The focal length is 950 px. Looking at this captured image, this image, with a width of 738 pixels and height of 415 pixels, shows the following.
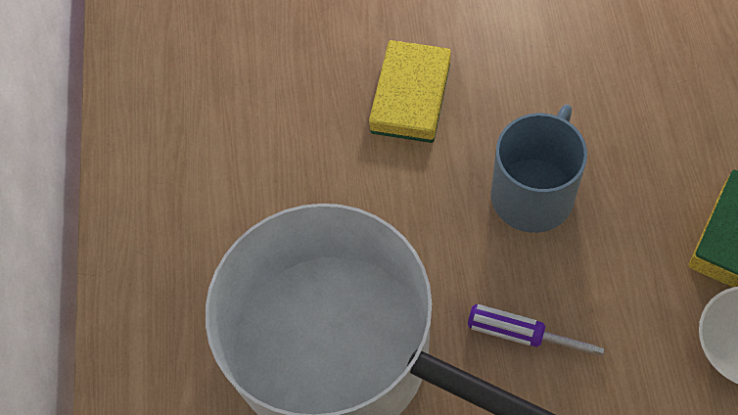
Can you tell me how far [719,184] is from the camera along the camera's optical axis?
3.240 ft

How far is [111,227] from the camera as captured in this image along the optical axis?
3.311 ft

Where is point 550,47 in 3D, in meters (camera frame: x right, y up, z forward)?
(0.207, 0.183, 1.077)

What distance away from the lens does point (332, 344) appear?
3.059ft

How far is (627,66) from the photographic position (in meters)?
1.060

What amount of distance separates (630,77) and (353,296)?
0.400m

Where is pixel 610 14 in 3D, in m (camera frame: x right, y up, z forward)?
(0.280, 0.224, 1.093)

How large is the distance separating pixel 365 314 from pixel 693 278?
332mm

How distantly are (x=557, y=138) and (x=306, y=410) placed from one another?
0.368 metres

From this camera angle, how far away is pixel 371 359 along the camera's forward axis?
0.923 metres

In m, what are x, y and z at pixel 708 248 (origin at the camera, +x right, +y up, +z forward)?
(0.332, -0.040, 0.919)

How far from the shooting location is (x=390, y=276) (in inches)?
37.81

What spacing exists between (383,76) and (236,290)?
29.5 centimetres

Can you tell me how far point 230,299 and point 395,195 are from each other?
8.48 inches

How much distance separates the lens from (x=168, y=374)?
3.062ft

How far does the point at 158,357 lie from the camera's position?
3.089 feet

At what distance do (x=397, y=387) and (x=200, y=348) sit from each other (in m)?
0.235

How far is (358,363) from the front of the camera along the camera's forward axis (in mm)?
922
